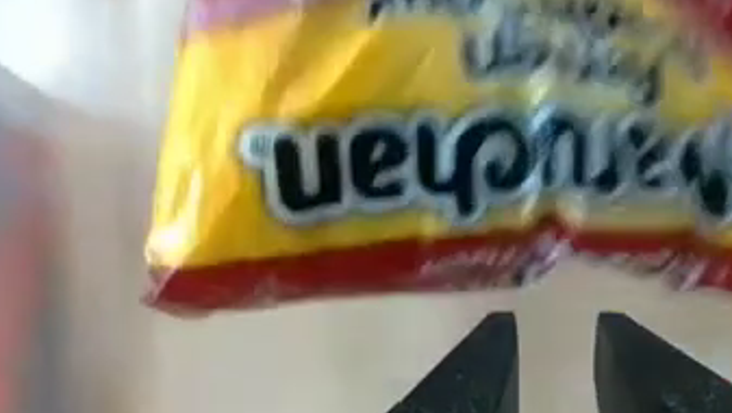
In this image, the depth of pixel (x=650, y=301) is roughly 15.9 centimetres.
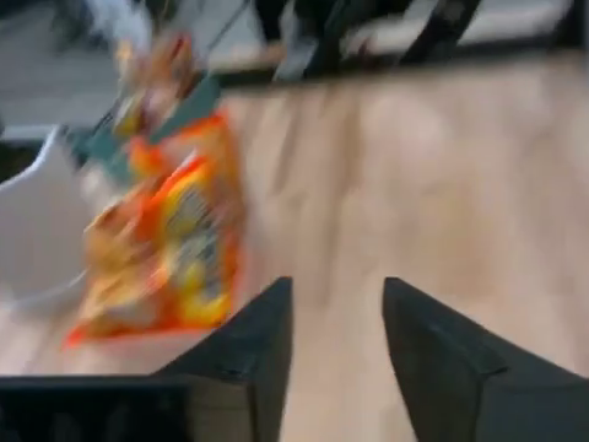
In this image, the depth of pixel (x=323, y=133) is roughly 54.3 centimetres.
